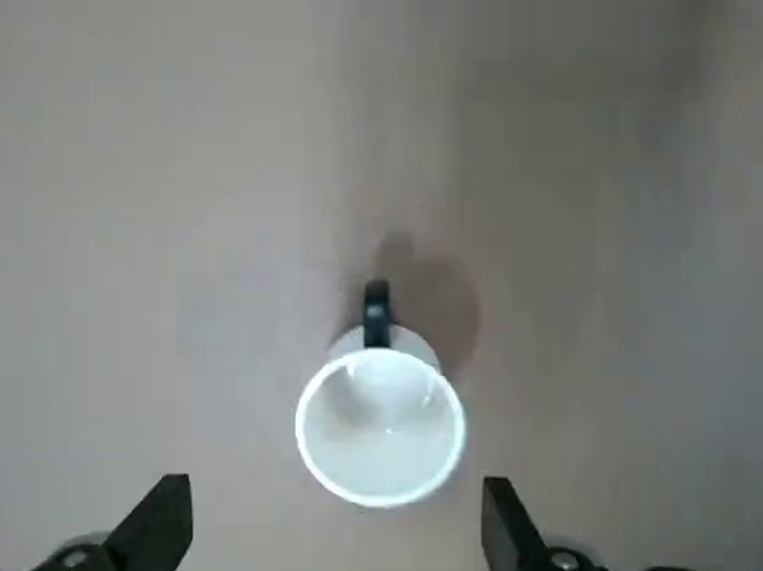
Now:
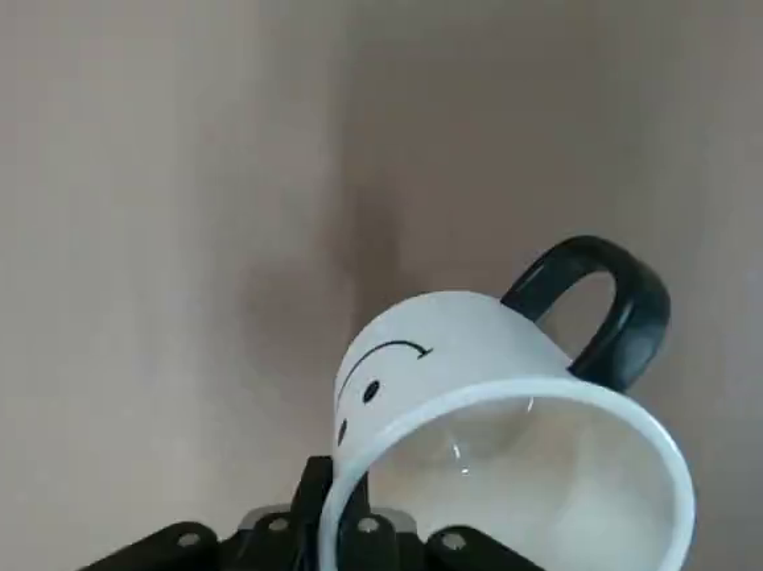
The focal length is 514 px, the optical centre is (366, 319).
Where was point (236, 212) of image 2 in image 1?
[279, 248]
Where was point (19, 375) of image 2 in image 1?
[149, 347]
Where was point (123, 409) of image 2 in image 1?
[209, 369]
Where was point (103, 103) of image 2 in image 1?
[203, 186]
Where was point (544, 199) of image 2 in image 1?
[472, 237]
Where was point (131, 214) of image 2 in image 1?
[217, 250]
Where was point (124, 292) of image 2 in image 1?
[212, 296]
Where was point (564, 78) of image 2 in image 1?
[481, 162]
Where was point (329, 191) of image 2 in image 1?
[335, 235]
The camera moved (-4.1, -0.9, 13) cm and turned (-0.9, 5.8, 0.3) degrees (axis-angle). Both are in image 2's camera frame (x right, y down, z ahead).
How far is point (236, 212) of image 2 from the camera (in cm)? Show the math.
In image 1: (279, 248)
Lens distortion: small
With the camera's turn undone = (279, 248) rotated by (0.9, -5.8, -0.3) degrees = (224, 239)
Shift in y = 239 - 212 = 27 px
Pixels from centre = 239 - 319 = -80 px
Depth = (focal length * move down - pixels from centre * move ahead) / shift = (514 * (-0.9) - (-80) * 13) / 27 = (-462.6 - (-1040)) / 27 = 577.4 / 27 = 21.4 cm
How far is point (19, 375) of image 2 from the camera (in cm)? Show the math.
In image 1: (149, 347)
Lens distortion: small
With the camera's turn undone = (149, 347) rotated by (0.9, -5.8, -0.3) degrees = (85, 341)
Shift in x = 85 - 19 = 66 px
Pixels from centre = 85 - 366 = -281 px
Depth = (focal length * move right - pixels from centre * move ahead) / shift = (514 * (-4.1) - (-281) * 13) / 66 = (-2107.4 - (-3653)) / 66 = 1545.6 / 66 = 23.4 cm
